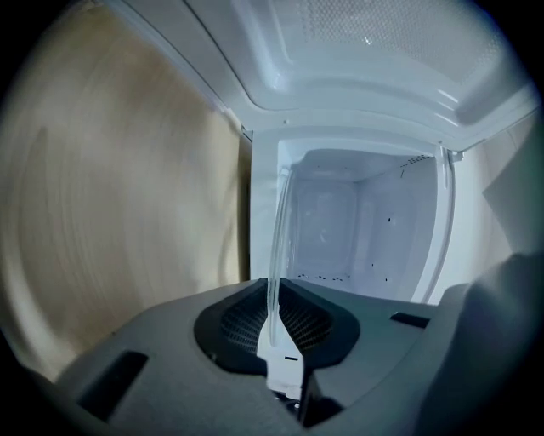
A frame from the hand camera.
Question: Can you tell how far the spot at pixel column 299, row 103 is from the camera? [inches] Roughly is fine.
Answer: Somewhere near 3 inches.

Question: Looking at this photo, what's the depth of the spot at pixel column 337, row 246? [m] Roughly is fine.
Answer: 0.35 metres, roughly.

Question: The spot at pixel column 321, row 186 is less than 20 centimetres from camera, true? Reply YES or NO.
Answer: NO

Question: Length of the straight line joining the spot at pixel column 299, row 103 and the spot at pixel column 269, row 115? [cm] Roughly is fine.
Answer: It comes to 3 centimetres.

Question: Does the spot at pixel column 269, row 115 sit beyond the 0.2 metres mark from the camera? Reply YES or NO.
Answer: NO

